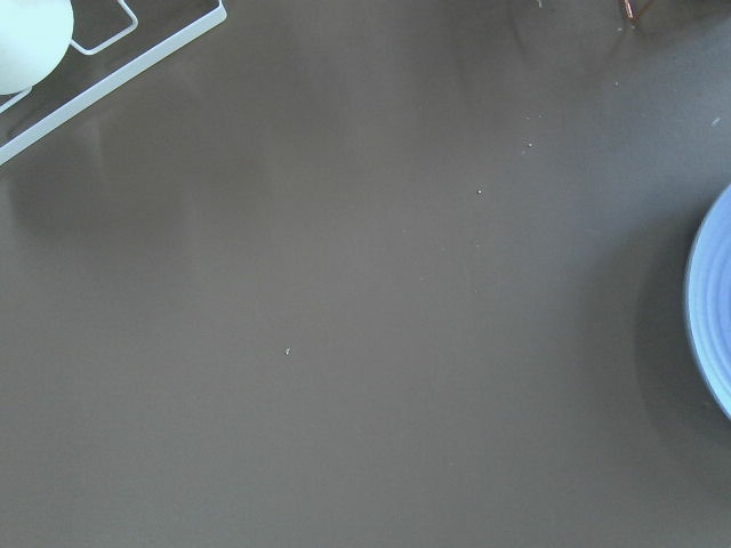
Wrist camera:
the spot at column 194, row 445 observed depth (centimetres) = 35.6
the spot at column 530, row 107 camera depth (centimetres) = 37.7
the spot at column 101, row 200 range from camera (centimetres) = 37.4
